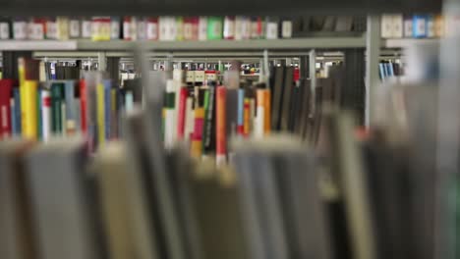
Could you tell me how long the book @ <221, 126> is in the real world? Answer: 25 cm
Tell me the distance from the camera to the blue book spine @ <107, 106>. Answer: 280 cm
Give an estimate of the distance between the vertical metal post @ <372, 65> and the blue book spine @ <107, 106>. Answer: 92 cm
